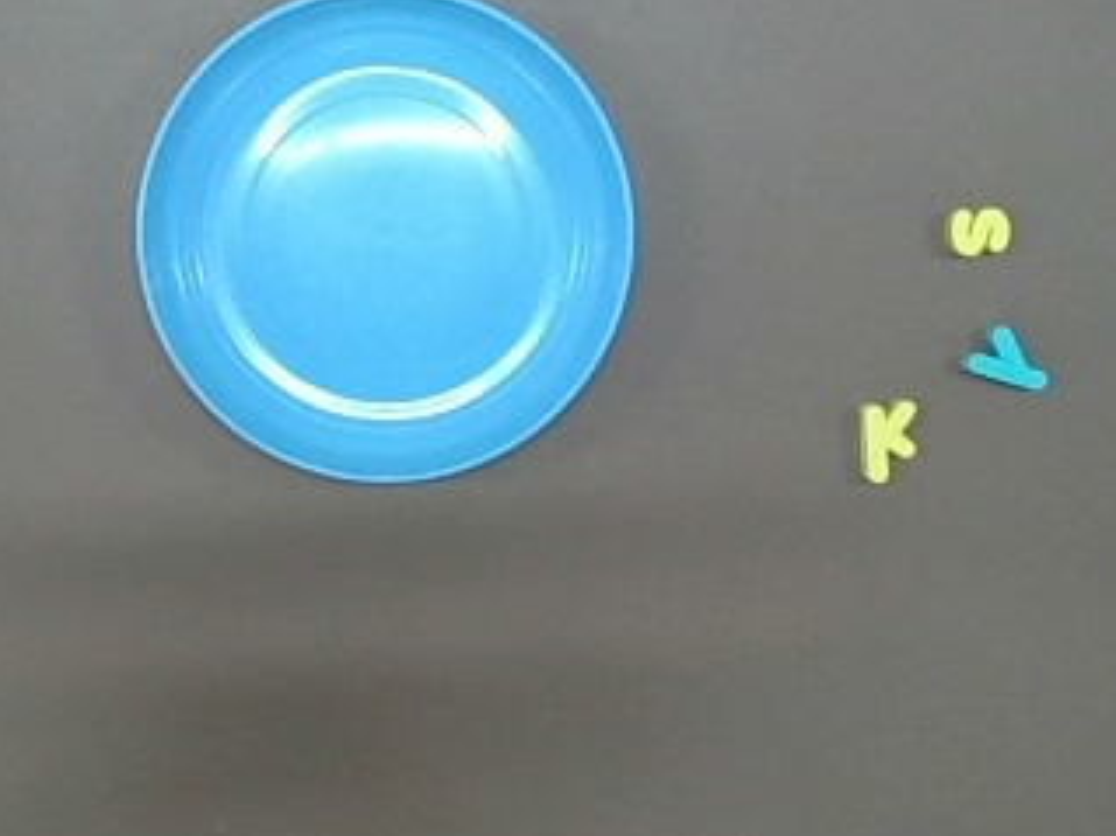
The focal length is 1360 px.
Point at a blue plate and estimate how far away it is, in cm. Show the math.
Pixel: (383, 201)
Edge pixels: (138, 232), (631, 232)
Apparent size = 631 − 138 = 493 px
True size ≈ 19.7 cm
Depth = focal length × true size / apparent size = 1360 × 19.7 / 493 = 54.3 cm
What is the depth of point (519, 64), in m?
0.540
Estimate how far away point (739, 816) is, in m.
0.588
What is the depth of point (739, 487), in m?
0.575
